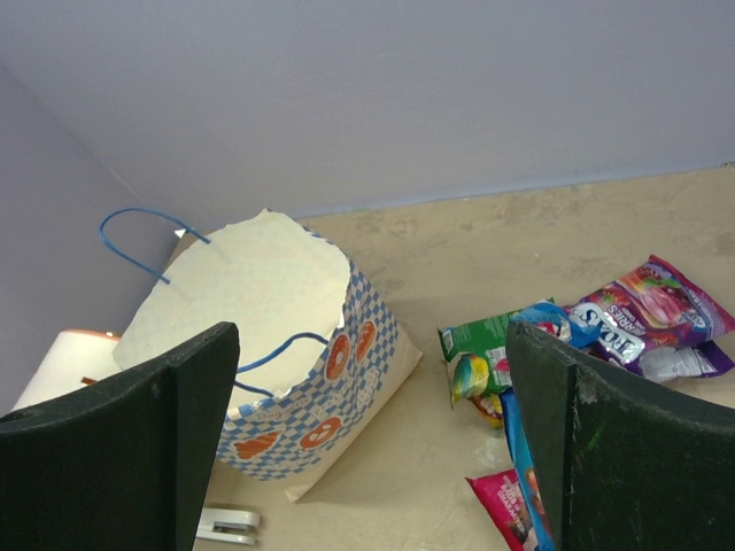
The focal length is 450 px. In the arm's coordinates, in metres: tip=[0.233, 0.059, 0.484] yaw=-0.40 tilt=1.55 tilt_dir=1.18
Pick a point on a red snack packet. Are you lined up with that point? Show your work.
Red snack packet: at (496, 490)
Going straight down, the gripper lands at: (522, 528)
Error right in the picture ≈ -0.021 m
Error up in the picture ≈ 0.040 m
Picture right, in the arm's axes = (cos(yaw), sin(yaw)) = (cos(-0.40), sin(-0.40)) = (0.921, -0.389)
Picture up, in the arm's axes = (-sin(yaw), cos(yaw)) = (0.389, 0.921)
Move = error right × picture right + error up × picture up = -0.021 × (0.921, -0.389) + 0.040 × (0.389, 0.921) = (-0.004, 0.045) m
Goal = tip + move = (0.233, 0.059) + (-0.004, 0.045) = (0.229, 0.104) m
Distance to move = √((-0.004)² + 0.045²) = 0.045 m
Lined up (within 0.02 m)? 0.045 ≥ 0.02, so no
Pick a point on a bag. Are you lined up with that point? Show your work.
Bag: at (264, 274)
Going straight down, the gripper lands at: (522, 528)
Error right in the picture ≈ -0.217 m
Error up in the picture ≈ 0.241 m
Picture right, in the arm's axes = (cos(yaw), sin(yaw)) = (cos(-0.40), sin(-0.40)) = (0.921, -0.389)
Picture up, in the arm's axes = (-sin(yaw), cos(yaw)) = (0.389, 0.921)
Move = error right × picture right + error up × picture up = -0.217 × (0.921, -0.389) + 0.241 × (0.389, 0.921) = (-0.106, 0.306) m
Goal = tip + move = (0.233, 0.059) + (-0.106, 0.306) = (0.127, 0.365) m
Distance to move = √((-0.106)² + 0.306²) = 0.324 m
Lined up (within 0.02 m)? 0.324 ≥ 0.02, so no
